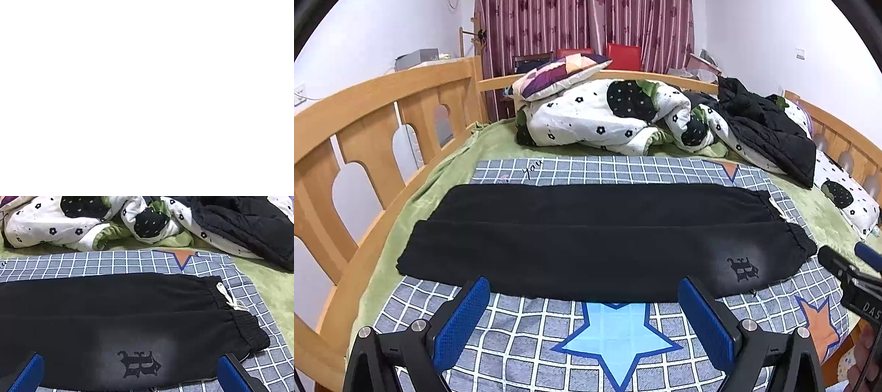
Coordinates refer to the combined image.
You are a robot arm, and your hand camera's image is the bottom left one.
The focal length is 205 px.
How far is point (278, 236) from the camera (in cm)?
63.8
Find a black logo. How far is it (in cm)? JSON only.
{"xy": [139, 363], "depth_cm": 33.3}
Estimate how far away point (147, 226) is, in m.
0.703
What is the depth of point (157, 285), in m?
0.524
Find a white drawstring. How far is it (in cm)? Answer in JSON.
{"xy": [232, 298], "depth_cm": 45.7}
